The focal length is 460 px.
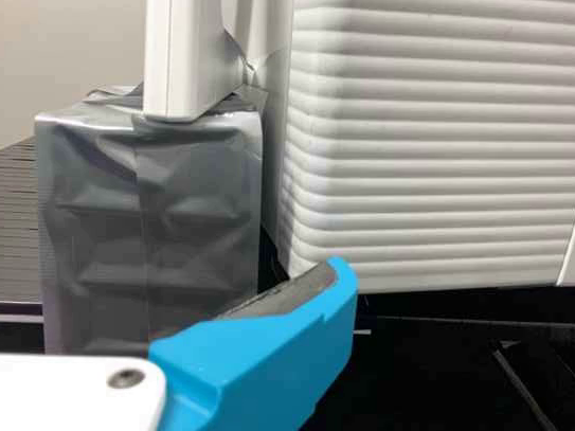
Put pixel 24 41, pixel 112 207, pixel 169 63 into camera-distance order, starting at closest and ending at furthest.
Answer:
pixel 169 63, pixel 112 207, pixel 24 41

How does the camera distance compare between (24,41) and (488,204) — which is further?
(24,41)

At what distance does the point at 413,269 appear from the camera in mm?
203

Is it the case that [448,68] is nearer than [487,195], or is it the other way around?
[448,68]

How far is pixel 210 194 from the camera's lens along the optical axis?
19.3 cm

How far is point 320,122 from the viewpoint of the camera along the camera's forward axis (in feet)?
0.576

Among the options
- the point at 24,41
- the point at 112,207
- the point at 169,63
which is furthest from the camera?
the point at 24,41

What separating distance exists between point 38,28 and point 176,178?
2.762 ft

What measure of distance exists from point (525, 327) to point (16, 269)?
0.305 m

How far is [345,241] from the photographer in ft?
0.634

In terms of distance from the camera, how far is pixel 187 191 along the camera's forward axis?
0.191 meters

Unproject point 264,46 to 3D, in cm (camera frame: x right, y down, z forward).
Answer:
(-1.2, -9.0, 24.5)

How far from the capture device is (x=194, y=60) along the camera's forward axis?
0.170 m

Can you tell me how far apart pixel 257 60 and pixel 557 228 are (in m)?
0.174

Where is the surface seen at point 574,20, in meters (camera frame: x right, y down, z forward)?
(0.108, -0.074, 0.178)

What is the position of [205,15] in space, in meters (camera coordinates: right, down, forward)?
(-0.031, -0.077, 0.178)

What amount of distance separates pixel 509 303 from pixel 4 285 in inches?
11.62

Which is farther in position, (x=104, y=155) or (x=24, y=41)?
(x=24, y=41)

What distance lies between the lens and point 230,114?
0.186m

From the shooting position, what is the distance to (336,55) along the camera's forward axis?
0.167m

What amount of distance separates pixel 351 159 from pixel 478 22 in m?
0.066

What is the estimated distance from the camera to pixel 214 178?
0.624 feet

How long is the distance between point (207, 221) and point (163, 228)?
19 millimetres
